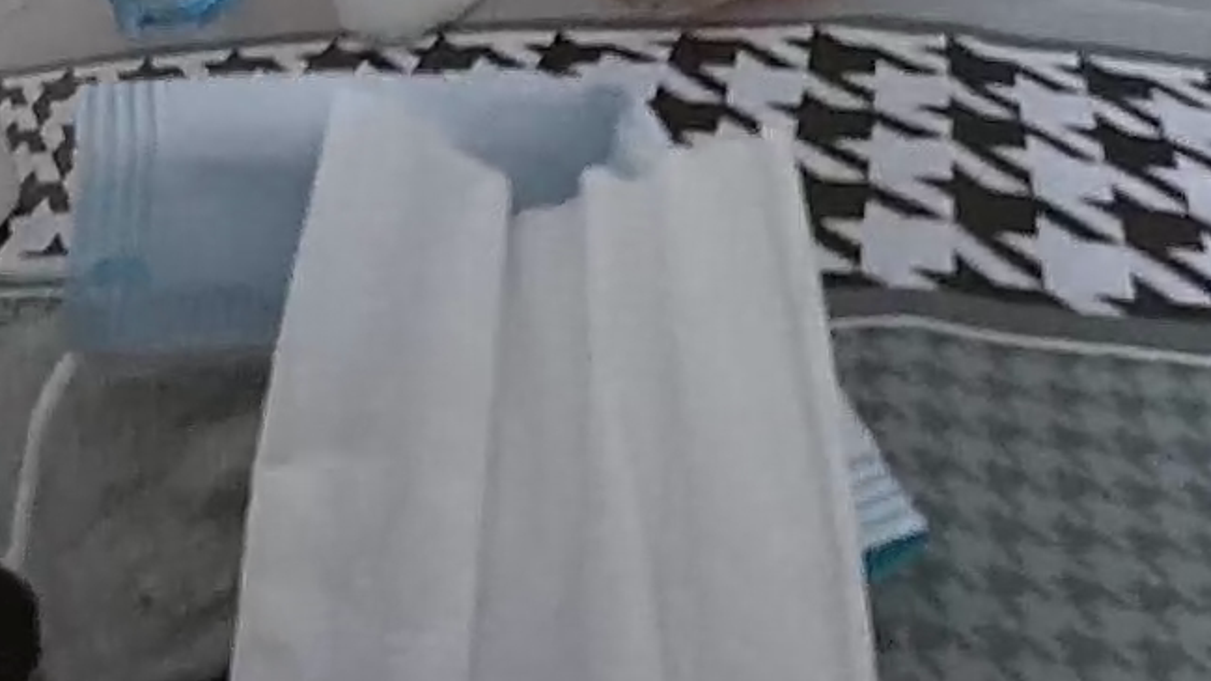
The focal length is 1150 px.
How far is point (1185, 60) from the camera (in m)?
0.272
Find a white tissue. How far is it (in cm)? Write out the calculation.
Location: (553, 532)
Edge pixels: (247, 548), (860, 585)
Apparent span = √((860 - 247)² + (585 - 548)²) = 614 px
Physical span ≈ 7.5 cm
Distance = focal length × physical span / apparent span = 1150 × 7.5 / 614 = 14.0 cm
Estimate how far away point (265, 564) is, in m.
0.137
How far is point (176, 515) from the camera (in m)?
0.166
